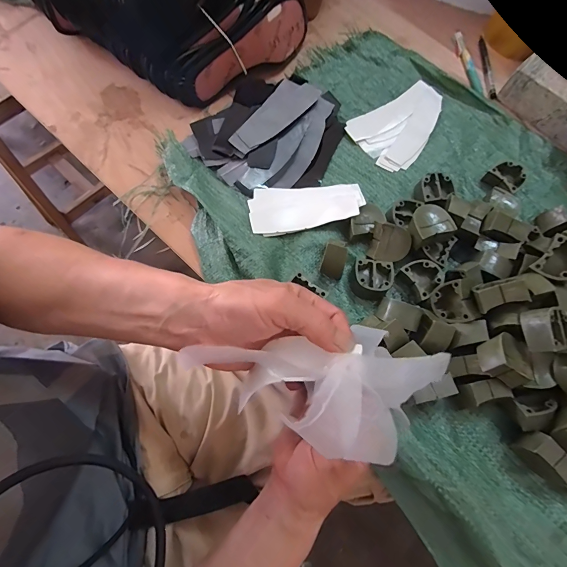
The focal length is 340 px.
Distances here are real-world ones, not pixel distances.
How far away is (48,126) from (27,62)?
0.424 feet

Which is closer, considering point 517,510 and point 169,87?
point 517,510

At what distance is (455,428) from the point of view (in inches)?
13.91

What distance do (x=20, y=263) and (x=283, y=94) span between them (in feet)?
1.207

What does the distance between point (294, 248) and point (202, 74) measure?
268 mm

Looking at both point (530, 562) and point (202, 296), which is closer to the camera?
point (202, 296)

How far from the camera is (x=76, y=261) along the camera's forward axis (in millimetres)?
287

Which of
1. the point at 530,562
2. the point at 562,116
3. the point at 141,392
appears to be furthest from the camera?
the point at 562,116

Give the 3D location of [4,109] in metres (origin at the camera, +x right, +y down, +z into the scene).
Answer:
(-0.515, -0.321, 0.622)

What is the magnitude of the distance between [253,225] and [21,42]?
18.93 inches

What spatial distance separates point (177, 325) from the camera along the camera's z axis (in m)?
0.258

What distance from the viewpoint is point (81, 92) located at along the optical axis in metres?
0.483

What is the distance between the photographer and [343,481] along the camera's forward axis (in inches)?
10.10

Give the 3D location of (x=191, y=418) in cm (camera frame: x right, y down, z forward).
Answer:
(-11.1, 16.3, 40.7)

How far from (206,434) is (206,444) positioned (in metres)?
0.011

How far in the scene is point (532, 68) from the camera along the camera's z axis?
460 mm

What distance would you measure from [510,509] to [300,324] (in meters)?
0.288

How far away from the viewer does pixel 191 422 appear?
406mm

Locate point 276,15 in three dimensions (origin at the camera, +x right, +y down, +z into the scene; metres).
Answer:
(-0.010, -0.360, 0.452)

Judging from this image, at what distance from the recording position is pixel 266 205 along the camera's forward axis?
41.4 cm

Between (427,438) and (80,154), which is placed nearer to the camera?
(427,438)

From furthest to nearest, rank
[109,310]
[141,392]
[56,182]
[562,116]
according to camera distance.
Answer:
[56,182]
[562,116]
[141,392]
[109,310]

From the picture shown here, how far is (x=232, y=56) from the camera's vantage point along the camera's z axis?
1.498 ft
